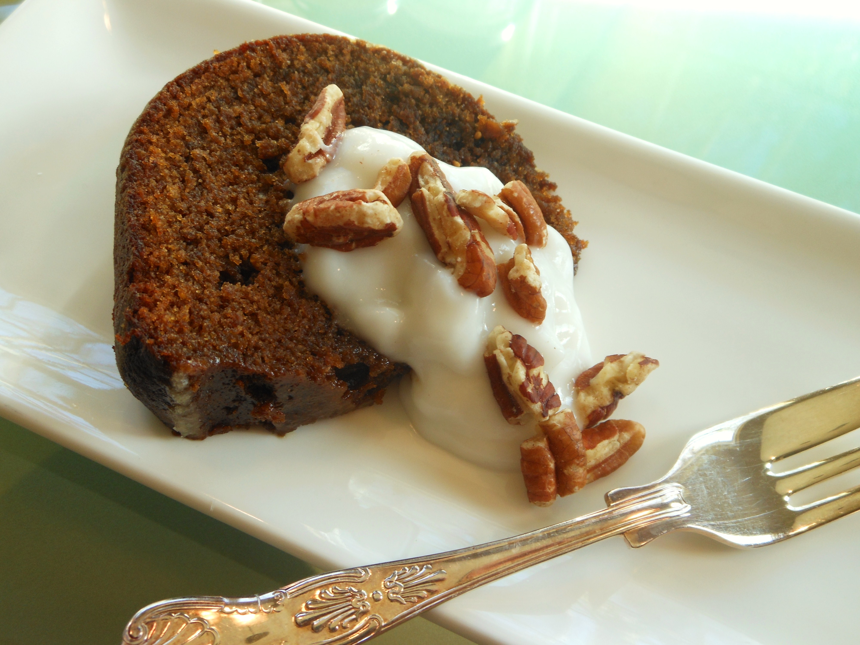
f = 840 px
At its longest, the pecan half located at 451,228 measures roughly 1.1 inches.
